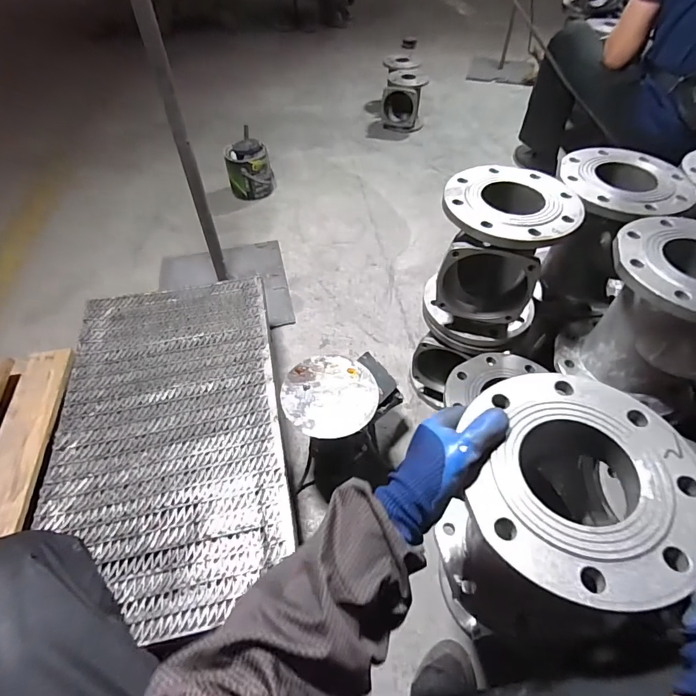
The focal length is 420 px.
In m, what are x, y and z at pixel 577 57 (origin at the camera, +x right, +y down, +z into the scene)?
(0.690, -0.875, 1.247)

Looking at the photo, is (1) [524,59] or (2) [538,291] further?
(1) [524,59]

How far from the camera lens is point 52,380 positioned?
34.74 inches

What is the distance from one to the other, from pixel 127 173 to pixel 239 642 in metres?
2.000

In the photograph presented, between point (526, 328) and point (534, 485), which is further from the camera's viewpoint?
point (526, 328)

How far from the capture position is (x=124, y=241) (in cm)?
139.0

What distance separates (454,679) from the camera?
64.7 centimetres

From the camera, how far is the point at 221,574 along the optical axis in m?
0.596

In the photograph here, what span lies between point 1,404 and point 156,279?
20.95 inches

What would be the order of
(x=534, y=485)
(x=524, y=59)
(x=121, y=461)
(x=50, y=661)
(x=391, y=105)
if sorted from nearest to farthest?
(x=50, y=661)
(x=534, y=485)
(x=121, y=461)
(x=391, y=105)
(x=524, y=59)

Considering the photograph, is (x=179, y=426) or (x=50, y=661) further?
(x=179, y=426)

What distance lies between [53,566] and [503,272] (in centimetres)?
82.7

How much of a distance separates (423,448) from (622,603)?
0.599 feet

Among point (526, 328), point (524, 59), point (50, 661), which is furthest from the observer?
point (524, 59)

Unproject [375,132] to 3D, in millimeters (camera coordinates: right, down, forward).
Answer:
(122, -988, 1896)

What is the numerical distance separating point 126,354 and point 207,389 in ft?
0.664

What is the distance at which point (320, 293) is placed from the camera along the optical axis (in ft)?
4.066

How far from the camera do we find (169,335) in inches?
34.63

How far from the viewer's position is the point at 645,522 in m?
0.352

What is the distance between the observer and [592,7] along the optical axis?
166.9 cm

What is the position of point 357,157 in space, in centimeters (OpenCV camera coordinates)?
(4.0, -80.7, 175.1)

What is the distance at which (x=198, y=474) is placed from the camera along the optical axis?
27.09 inches

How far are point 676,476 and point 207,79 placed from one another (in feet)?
9.125
